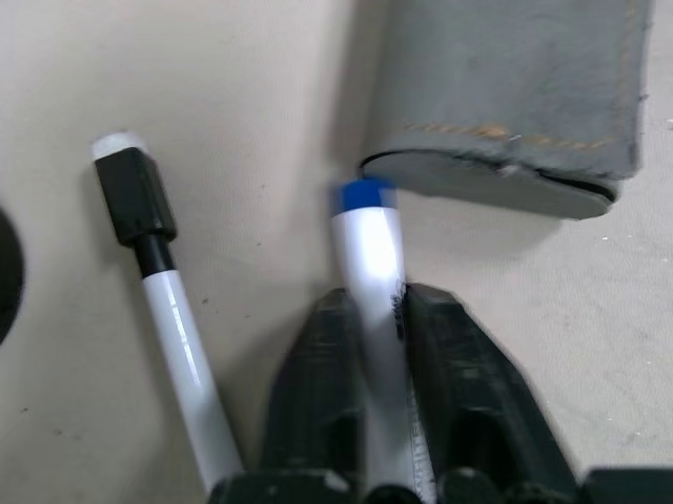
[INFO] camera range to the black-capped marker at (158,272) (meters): 0.106
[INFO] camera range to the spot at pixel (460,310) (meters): 0.085
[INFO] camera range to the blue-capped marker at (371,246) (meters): 0.098
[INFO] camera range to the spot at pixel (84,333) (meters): 0.111
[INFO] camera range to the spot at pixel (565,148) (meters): 0.086
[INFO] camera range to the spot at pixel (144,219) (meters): 0.105
